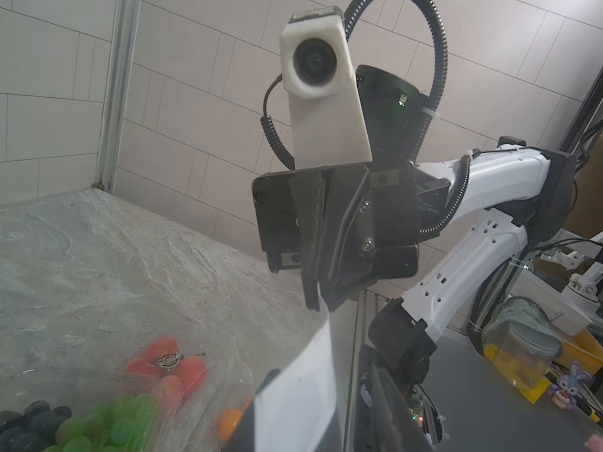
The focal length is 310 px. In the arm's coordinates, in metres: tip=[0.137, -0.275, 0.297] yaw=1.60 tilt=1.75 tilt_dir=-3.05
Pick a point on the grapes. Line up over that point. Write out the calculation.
Grapes: pixel (93, 428)
Going straight down, the gripper lands: below the image
Offset right in the image ~ -0.132 m
Offset up in the image ~ 0.111 m
Image right, in the arm's axes = (cos(yaw), sin(yaw)) = (cos(1.60), sin(1.60)) = (-0.029, 1.000)
Image up, in the arm's axes = (-sin(yaw), cos(yaw)) = (-1.000, -0.029)
Move = offset right * image right + offset up * image up = -0.132 * (-0.029, 1.000) + 0.111 * (-1.000, -0.029) = (-0.107, -0.135) m
Goal = tip + move = (0.137, -0.275) + (-0.107, -0.135) = (0.030, -0.410) m
Length of the move = sqrt((-0.107)**2 + (-0.135)**2) = 0.172 m
Lined up already (within 0.02 m)? 0.172 >= 0.02, so no
